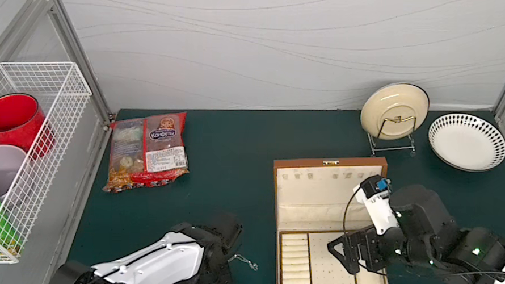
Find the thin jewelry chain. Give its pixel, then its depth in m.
(255, 267), 0.931 m
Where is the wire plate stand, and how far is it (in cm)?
(410, 148), 112.3 cm
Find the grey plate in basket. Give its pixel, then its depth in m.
(5, 159), 0.647 m
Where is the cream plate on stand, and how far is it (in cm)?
(392, 111), 103.0 cm
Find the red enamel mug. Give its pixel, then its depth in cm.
(15, 118), 66.6 cm
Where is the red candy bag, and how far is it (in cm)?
(147, 150), 108.3 cm
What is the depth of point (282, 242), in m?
0.908
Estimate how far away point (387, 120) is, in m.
1.048
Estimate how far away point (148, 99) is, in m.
1.234
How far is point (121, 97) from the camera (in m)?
1.226
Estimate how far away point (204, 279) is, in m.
0.722
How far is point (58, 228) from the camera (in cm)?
104.0
